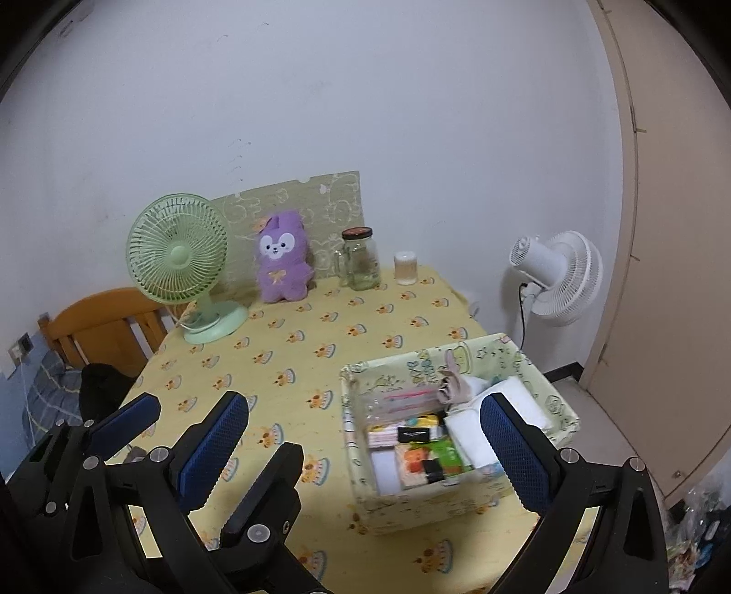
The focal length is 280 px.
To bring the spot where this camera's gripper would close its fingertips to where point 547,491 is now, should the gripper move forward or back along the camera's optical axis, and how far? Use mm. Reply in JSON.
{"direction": "back", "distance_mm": 75}

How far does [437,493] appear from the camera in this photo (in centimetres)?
16.0

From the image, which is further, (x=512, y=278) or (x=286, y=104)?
(x=512, y=278)

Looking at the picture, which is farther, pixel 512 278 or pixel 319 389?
pixel 512 278

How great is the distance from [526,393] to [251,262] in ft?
2.334

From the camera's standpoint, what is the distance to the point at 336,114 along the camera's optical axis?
568mm

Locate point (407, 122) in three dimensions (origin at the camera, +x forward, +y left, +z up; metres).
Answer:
(0.593, -0.114, 0.492)

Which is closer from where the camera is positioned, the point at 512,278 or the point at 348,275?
the point at 348,275

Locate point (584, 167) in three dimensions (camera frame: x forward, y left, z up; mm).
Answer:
(663, -786, 525)

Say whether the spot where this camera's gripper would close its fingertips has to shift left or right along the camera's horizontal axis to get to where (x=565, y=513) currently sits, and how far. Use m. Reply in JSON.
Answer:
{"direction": "right", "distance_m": 0.047}

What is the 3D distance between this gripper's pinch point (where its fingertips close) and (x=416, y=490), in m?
0.097

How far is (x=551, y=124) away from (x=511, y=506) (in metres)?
1.001

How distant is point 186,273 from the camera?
444 millimetres

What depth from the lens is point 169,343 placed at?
21.88 inches

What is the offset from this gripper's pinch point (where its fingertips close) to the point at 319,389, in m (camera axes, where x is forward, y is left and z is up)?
(0.270, 0.065, -0.074)

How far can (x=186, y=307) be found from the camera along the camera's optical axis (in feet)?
2.378

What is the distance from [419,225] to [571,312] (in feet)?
1.568

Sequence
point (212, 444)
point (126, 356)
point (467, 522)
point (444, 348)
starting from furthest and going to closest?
point (126, 356) > point (444, 348) > point (467, 522) > point (212, 444)

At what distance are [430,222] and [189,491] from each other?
2.545 feet

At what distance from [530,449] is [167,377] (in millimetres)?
581

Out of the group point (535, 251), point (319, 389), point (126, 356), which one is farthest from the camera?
point (126, 356)

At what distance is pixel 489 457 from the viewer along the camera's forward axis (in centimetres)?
21.4

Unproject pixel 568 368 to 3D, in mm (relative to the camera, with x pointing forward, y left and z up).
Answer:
(1146, -1048, -275)

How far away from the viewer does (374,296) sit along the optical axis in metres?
0.634

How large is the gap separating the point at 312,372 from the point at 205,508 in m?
0.265

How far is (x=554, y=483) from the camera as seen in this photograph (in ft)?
0.178

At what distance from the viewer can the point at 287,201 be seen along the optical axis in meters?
0.661
